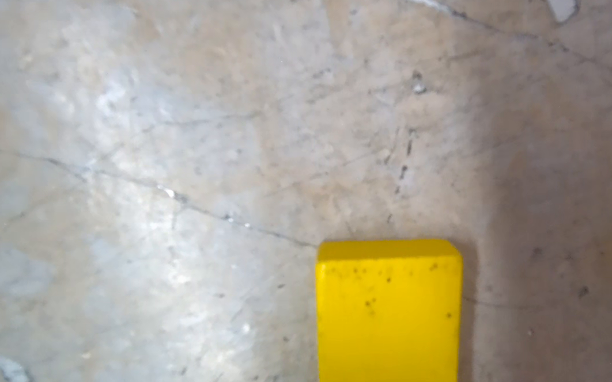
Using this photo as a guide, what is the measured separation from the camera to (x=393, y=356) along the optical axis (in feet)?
0.247

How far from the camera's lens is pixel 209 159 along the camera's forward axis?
3.48 inches

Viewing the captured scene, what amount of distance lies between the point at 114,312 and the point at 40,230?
21mm

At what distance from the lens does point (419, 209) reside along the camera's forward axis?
0.282 feet

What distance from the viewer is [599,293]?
85 millimetres

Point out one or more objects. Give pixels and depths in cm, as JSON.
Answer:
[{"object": "yellow block", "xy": [389, 333], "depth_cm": 7.5}]

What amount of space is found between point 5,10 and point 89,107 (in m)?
0.020

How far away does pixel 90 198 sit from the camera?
0.091 metres

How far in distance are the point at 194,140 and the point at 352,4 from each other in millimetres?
42

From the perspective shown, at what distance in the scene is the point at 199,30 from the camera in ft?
0.281

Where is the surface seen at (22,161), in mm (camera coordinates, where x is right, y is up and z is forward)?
(-55, 5, 91)

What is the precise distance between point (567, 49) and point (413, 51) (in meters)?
0.035

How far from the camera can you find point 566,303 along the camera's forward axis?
0.281 feet

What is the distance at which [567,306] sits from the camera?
0.281ft

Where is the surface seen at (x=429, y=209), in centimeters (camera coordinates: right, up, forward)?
(2.9, -0.4, 8.6)
